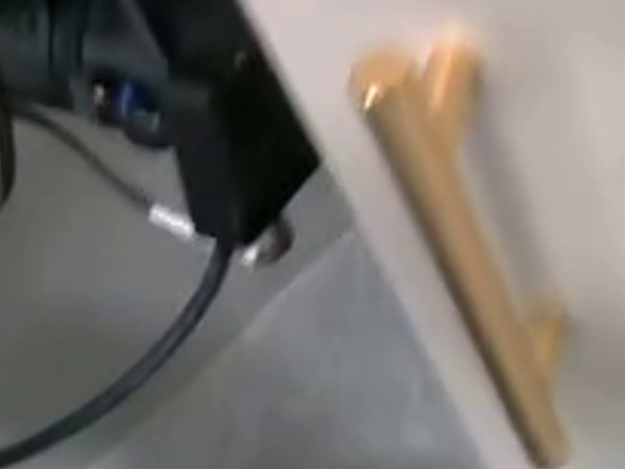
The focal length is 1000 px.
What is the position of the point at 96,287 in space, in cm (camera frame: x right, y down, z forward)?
(-19.7, 4.6, 91.1)

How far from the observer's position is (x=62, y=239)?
865 mm

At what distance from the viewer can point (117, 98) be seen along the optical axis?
28.6cm

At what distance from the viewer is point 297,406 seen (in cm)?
96.3

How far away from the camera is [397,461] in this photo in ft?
2.932

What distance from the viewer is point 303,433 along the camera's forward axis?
944mm

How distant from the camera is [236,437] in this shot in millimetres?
970

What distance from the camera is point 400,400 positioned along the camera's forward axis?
925 mm

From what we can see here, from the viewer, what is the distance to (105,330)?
0.942 metres

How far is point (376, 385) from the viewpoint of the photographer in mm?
942
